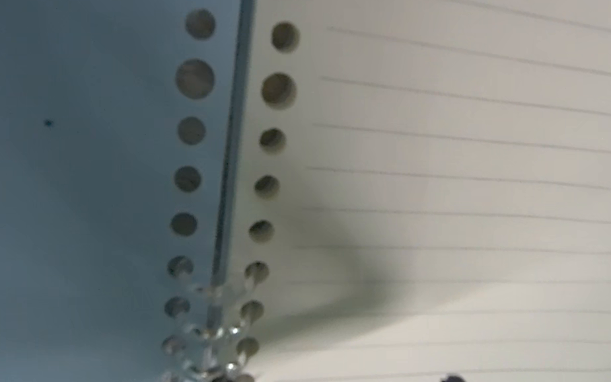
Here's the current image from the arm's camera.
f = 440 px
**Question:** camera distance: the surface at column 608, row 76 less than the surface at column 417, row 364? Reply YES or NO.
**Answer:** YES

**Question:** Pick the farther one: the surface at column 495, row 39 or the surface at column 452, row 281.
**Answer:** the surface at column 452, row 281

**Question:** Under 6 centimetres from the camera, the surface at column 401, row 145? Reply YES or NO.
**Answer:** NO

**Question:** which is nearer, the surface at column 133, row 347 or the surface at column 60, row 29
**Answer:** the surface at column 60, row 29

